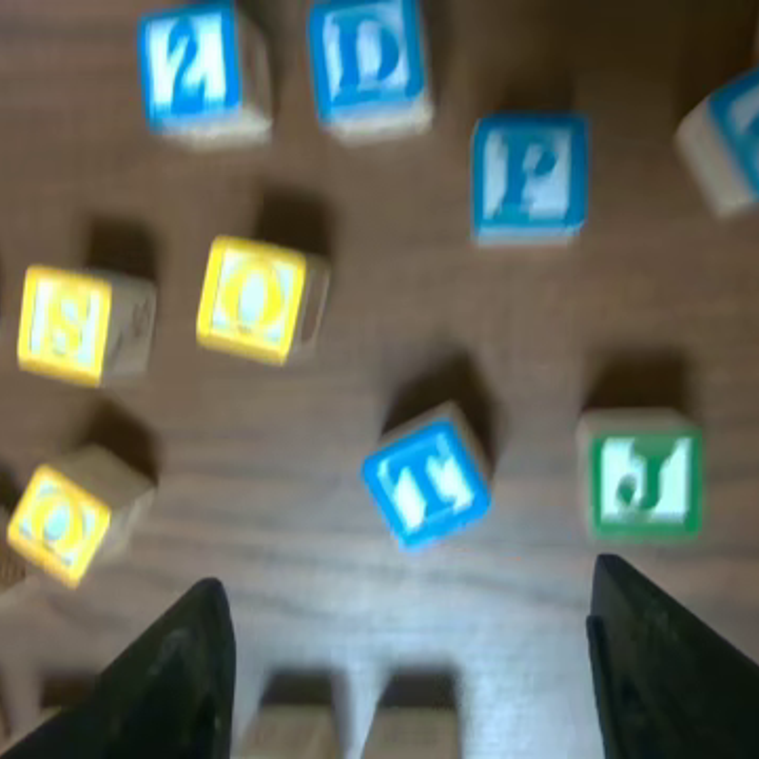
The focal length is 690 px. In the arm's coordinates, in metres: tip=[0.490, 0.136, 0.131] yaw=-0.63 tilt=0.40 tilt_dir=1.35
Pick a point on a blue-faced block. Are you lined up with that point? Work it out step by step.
Blue-faced block: pixel (424, 473)
Spot straight below the gripper: (453, 473)
Gap right in the image ≈ -0.009 m
Gap up in the image ≈ 0.000 m
Image right, in the arm's axes = (cos(yaw), sin(yaw)) = (cos(-0.63), sin(-0.63)) = (0.808, -0.589)
Image up, in the arm's axes = (-sin(yaw), cos(yaw)) = (0.589, 0.808)
Move = gap right * image right + gap up * image up = -0.009 * (0.808, -0.589) + 0.000 * (0.589, 0.808) = (-0.007, 0.005) m
Goal = tip + move = (0.490, 0.136) + (-0.007, 0.005) = (0.483, 0.141) m
Length of the move = sqrt((-0.007)^2 + 0.005^2) = 0.009 m
Lined up (within 0.02 m)? 0.009 < 0.02, so yes
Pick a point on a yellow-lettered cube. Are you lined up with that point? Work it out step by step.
Yellow-lettered cube: pixel (87, 323)
Spot straight below the gripper: (453, 473)
Gap right in the image ≈ -0.114 m
Gap up in the image ≈ 0.043 m
Image right, in the arm's axes = (cos(yaw), sin(yaw)) = (cos(-0.63), sin(-0.63)) = (0.808, -0.589)
Image up, in the arm's axes = (-sin(yaw), cos(yaw)) = (0.589, 0.808)
Move = gap right * image right + gap up * image up = -0.114 * (0.808, -0.589) + 0.043 * (0.589, 0.808) = (-0.067, 0.102) m
Goal = tip + move = (0.490, 0.136) + (-0.067, 0.102) = (0.423, 0.238) m
Length of the move = sqrt((-0.067)^2 + 0.102^2) = 0.122 m
Lined up (within 0.02 m)? 0.122 >= 0.02, so no
